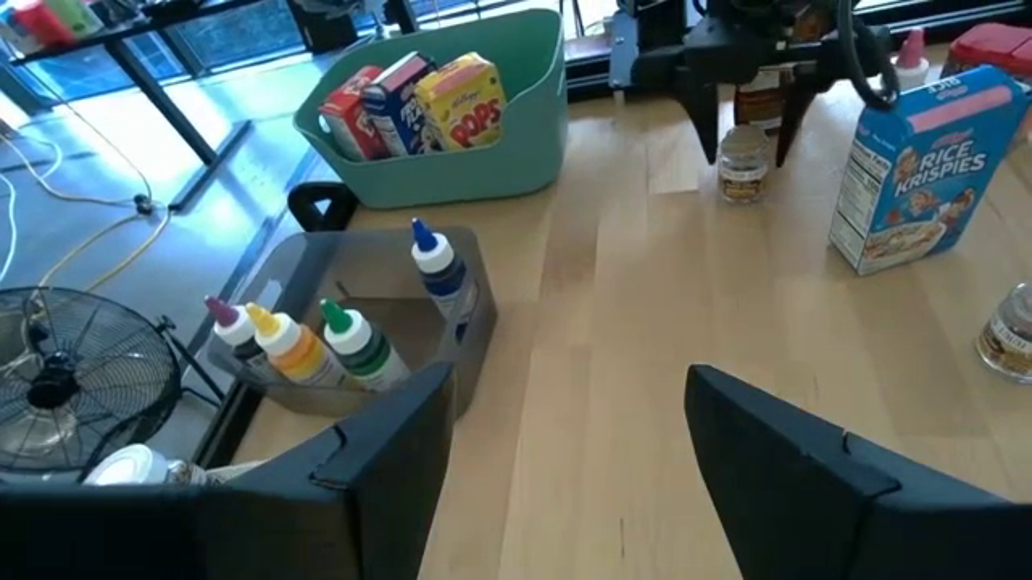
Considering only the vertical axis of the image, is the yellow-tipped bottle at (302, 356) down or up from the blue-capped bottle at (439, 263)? down
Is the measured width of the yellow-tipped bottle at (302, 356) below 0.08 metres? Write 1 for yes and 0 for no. 1
